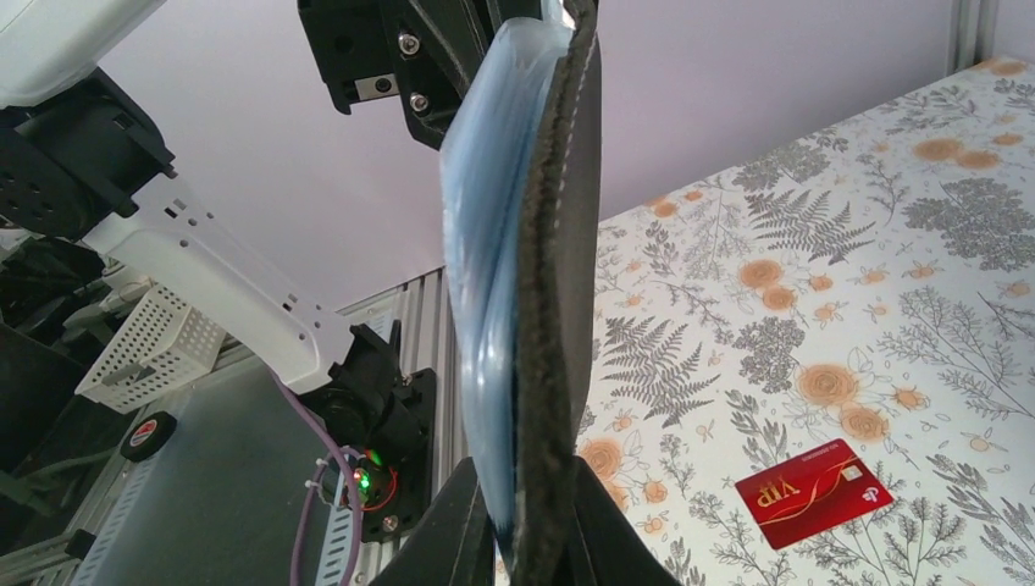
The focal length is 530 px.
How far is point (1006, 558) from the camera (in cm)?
30.1
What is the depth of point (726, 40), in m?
0.622
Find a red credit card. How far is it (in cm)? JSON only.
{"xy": [820, 488], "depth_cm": 36.6}
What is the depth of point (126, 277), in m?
1.225
